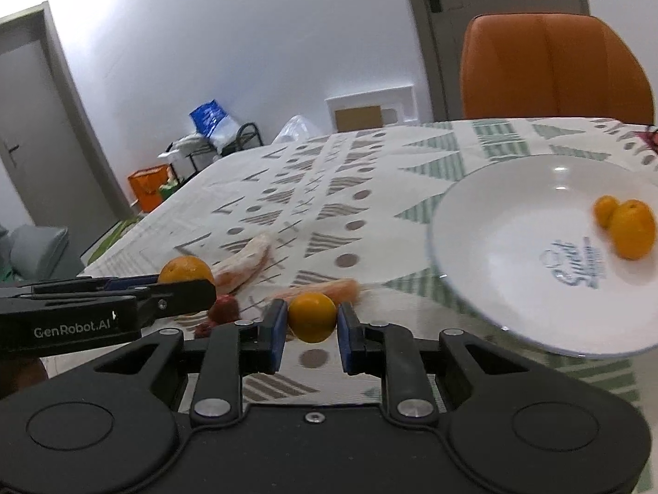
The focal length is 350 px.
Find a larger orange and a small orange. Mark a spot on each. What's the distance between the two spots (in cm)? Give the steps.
Larger orange: at (184, 267), depth ≈ 19.8 cm
Small orange: at (310, 317), depth ≈ 12.5 cm
Gap in the image plane ≈ 7.8 cm
Depth gap = 19.8 - 12.5 = 7.3 cm
Straight-line distance = √(gap in the image plane² + depth gap²) = √(7.8² + 7.3²) = 10.7 cm
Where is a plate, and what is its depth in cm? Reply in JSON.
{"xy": [519, 246], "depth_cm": 22.0}
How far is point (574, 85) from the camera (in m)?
0.543
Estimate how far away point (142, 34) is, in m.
1.783
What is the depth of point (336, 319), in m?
0.127
